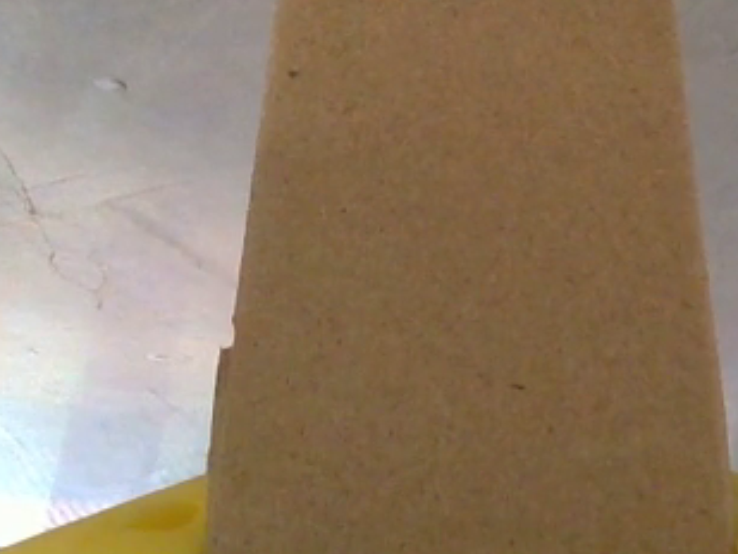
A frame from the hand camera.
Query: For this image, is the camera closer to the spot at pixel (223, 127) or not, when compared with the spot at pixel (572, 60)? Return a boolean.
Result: false
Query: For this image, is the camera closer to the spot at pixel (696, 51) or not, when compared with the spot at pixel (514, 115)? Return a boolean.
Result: false
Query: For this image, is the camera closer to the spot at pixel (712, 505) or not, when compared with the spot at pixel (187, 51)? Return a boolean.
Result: true
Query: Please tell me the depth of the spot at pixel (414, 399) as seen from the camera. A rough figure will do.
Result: 8 centimetres
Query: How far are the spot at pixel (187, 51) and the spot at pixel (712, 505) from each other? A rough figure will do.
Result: 10 centimetres
